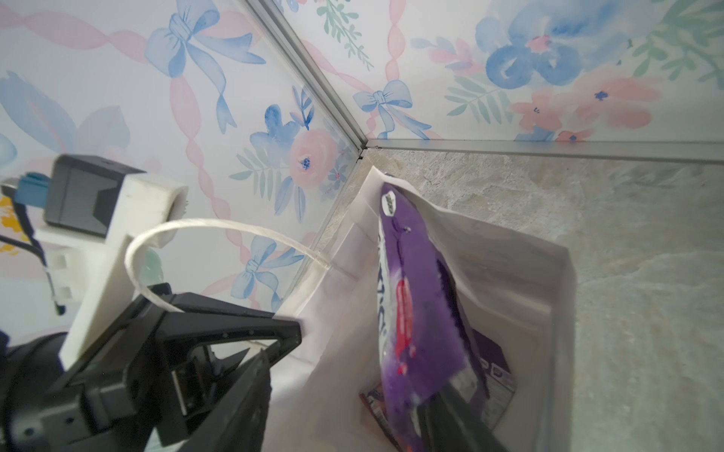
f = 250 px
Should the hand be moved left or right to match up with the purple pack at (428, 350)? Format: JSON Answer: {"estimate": "right"}
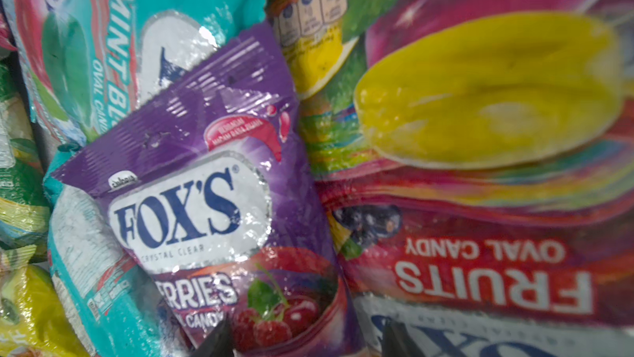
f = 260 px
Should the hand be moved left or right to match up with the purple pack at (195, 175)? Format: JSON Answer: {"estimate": "left"}
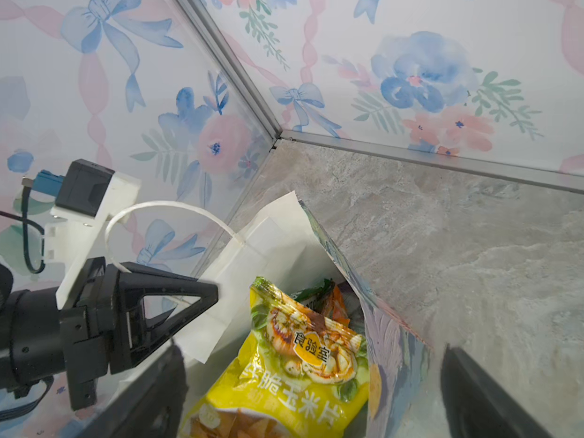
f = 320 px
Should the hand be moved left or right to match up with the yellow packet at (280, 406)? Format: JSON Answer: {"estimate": "left"}
